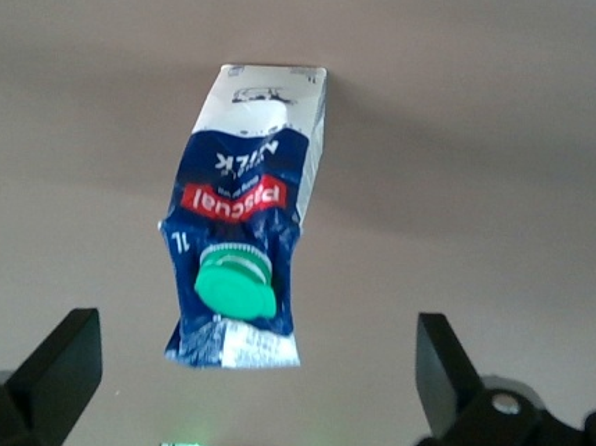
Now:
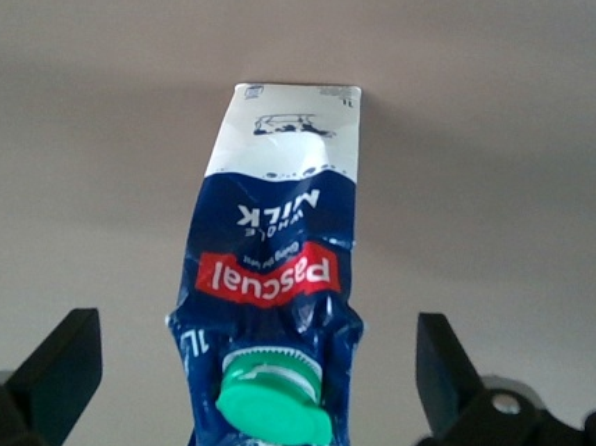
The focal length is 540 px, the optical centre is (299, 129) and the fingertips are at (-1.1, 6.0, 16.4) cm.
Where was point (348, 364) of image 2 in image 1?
[288, 257]
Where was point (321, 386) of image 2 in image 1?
[271, 277]
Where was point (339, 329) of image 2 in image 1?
[282, 233]
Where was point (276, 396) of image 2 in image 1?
[236, 277]
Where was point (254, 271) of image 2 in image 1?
[226, 198]
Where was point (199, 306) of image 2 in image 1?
[183, 217]
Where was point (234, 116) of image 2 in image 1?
[217, 89]
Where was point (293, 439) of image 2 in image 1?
[249, 312]
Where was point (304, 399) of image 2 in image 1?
[256, 279]
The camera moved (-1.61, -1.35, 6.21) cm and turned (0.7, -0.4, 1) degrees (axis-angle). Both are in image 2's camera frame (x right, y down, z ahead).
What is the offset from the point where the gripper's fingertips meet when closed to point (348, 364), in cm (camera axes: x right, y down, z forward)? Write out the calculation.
In image 1: (288, 257)
Lens distortion: small
Corrected for the turn = (288, 257) rotated by (-0.7, 0.4, -1) degrees = (294, 264)
Parallax in y = 264 - 364 = -100 px
Pixels from centre = 264 - 129 = 135 px
Depth = (focal length · move down - pixels from centre · move ahead) / parallax = (540 · (-1.35) - 135 · 6.21) / (-100) = (-729 - 838.35) / (-100) = -1567.35 / (-100) = 15.7 cm
Right of the camera = (x - centre x) · depth / focal length = (348 - 299) · 15.7 / 540 = 1.4 cm
Down from the camera = (y - centre y) · depth / focal length = (364 - 129) · 15.7 / 540 = 6.8 cm
Offset = (right, down, depth) - fingertips = (1.4, 6.8, 15.7) - (-1.1, 6.0, 16.4) = (2.5, 0.8, -0.7) cm
Is that point where the fingertips would close? maybe
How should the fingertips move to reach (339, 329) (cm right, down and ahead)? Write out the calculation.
In image 1: (282, 233)
Lens distortion: small
Corrected for the turn = (282, 233) rotated by (-0.7, 0.4, -1) degrees = (288, 240)
Parallax in y = 240 - 329 = -89 px
Pixels from centre = 240 - 129 = 111 px
Depth = (focal length · move down - pixels from centre · move ahead) / parallax = (540 · (-1.35) - 111 · 6.21) / (-89) = (-729 - 689.31) / (-89) = -1418.31 / (-89) = 15.9 cm
Right of the camera = (x - centre x) · depth / focal length = (339 - 299) · 15.9 / 540 = 1.2 cm
Down from the camera = (y - centre y) · depth / focal length = (329 - 129) · 15.9 / 540 = 5.9 cm
Offset = (right, down, depth) - fingertips = (1.2, 5.9, 15.9) - (-1.1, 6.0, 16.4) = (2.3, -0.1, -0.5) cm
Is that point where the fingertips would close? maybe
